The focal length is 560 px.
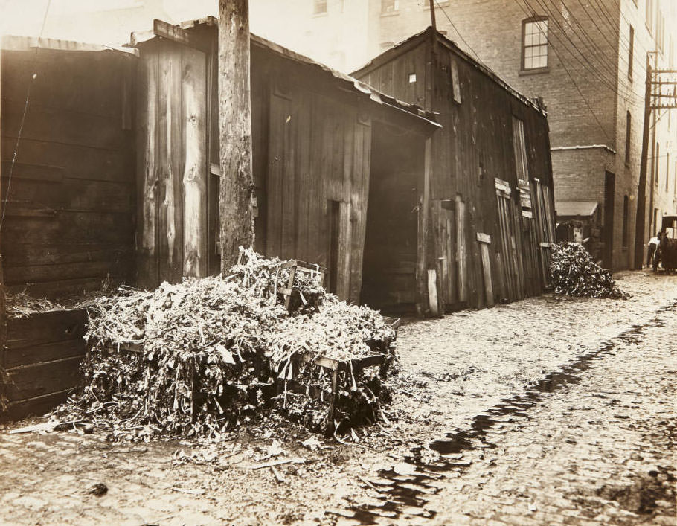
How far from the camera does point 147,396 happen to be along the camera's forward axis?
163 inches

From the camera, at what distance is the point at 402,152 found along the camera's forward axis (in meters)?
10.4

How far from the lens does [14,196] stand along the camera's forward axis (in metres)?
4.76

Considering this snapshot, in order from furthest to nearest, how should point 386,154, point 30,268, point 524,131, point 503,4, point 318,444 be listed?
point 503,4
point 524,131
point 386,154
point 30,268
point 318,444

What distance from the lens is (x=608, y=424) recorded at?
14.1 feet

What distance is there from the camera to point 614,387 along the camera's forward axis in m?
5.43

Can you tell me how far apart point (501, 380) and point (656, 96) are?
92.2ft

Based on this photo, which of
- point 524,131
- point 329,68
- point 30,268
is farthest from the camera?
point 524,131

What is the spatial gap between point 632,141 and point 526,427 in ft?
90.5

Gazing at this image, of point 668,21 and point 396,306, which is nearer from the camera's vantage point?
point 396,306

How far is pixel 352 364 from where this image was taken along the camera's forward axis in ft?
13.0

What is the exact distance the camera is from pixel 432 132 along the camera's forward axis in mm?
10219

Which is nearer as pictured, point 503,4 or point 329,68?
point 329,68

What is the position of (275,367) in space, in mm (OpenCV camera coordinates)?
(-462, 765, 4133)

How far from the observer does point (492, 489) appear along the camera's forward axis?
3.14m

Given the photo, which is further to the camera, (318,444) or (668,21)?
(668,21)

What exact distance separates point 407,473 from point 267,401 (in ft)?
4.39

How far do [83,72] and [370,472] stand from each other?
4470 mm

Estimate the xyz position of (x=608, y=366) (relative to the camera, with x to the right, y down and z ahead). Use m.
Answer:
(3.08, 1.18, 6.41)

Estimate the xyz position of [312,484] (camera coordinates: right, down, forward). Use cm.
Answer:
(-15, 126, 319)

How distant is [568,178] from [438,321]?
1555 centimetres

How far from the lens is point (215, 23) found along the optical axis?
18.3ft

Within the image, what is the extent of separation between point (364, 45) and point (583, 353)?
80.7 feet
